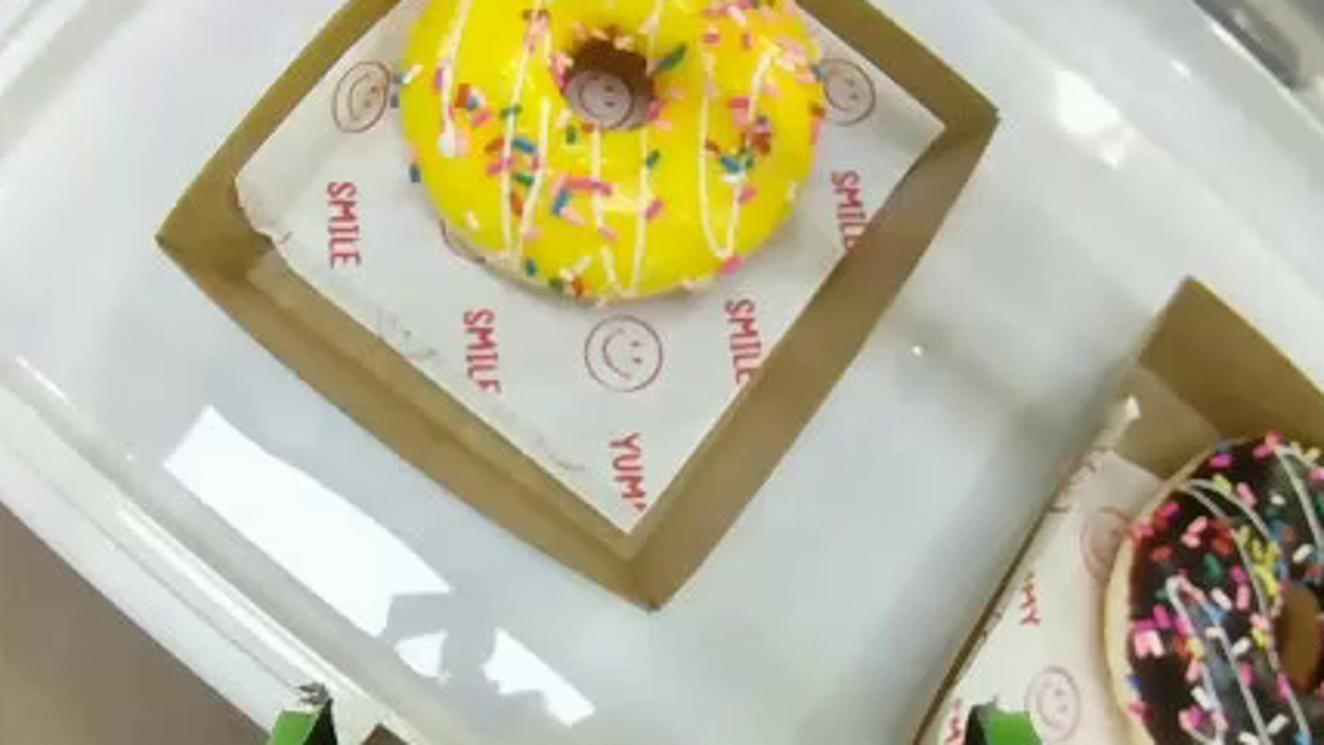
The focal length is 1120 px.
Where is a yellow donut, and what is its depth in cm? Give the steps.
Position in the image: (635, 190)
Opposite edges: (406, 61), (815, 142)
Size in pixels = √((815 - 406)² + (142 - 61)²) = 417 px
True size ≈ 9.1 cm
Distance from the camera = focal length × true size / size in pixels = 1120 × 9.1 / 417 = 24.4 cm
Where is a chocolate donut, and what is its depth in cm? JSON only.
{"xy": [1266, 514], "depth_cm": 22.9}
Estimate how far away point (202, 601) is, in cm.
21.7
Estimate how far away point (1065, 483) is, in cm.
23.8
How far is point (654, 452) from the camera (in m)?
0.251
